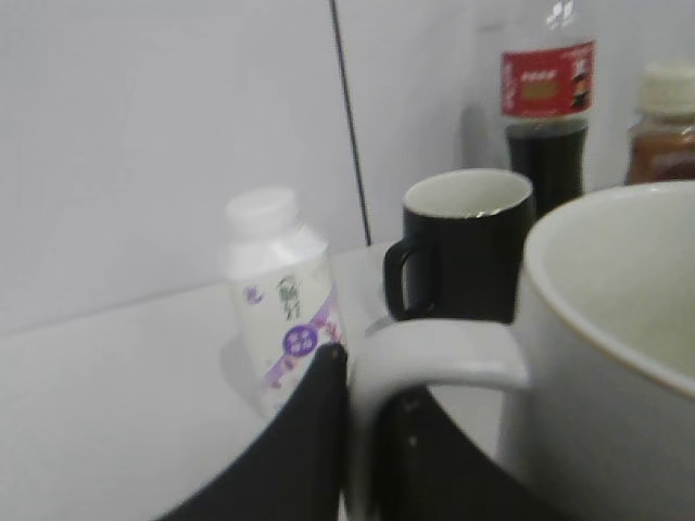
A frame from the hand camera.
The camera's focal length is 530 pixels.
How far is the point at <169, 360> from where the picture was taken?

Approximately 37.3 centimetres.

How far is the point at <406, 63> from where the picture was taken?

Approximately 44.8 centimetres.

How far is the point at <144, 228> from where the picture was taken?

Approximately 44.5 centimetres.

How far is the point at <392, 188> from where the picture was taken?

Approximately 48.4 centimetres.

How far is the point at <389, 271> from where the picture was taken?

Approximately 31.2 centimetres.

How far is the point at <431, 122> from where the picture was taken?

Approximately 47.1 centimetres.

